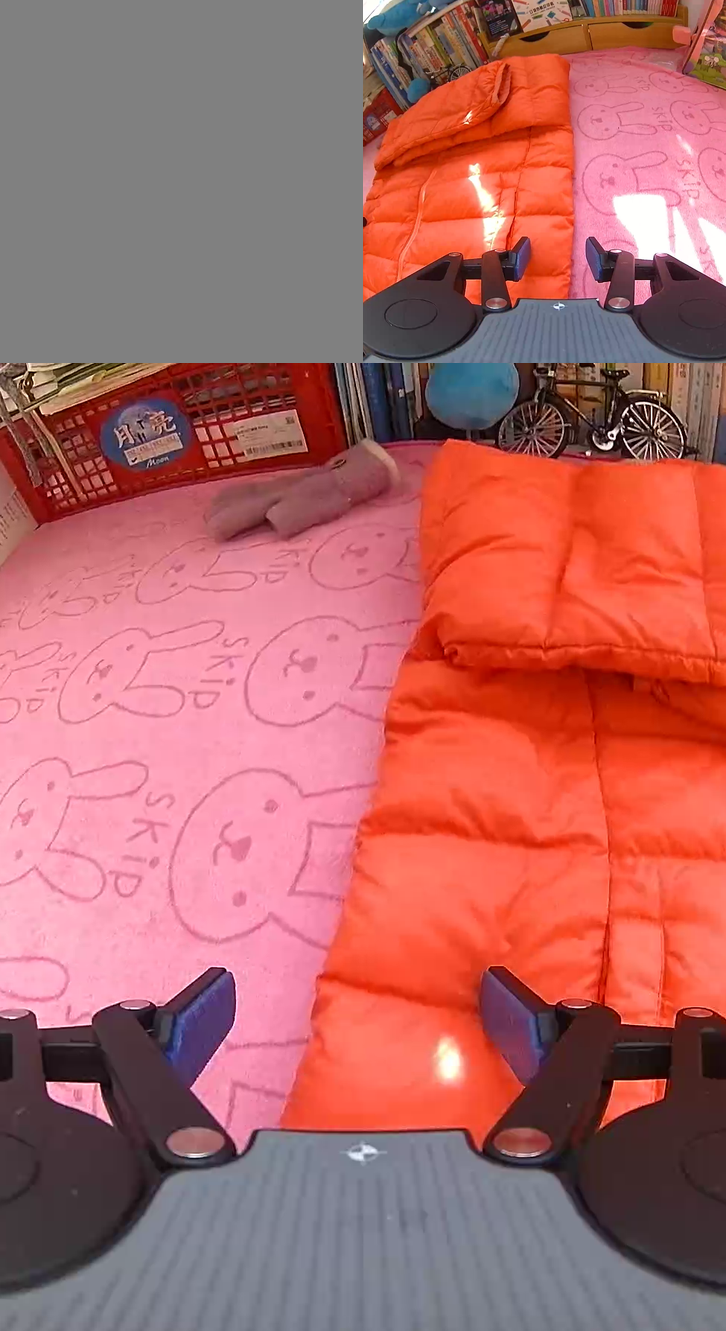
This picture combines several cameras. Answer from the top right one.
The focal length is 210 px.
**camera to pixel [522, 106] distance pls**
around 0.251 m

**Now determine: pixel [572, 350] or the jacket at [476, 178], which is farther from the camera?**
the jacket at [476, 178]

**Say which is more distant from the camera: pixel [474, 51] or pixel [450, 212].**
pixel [474, 51]

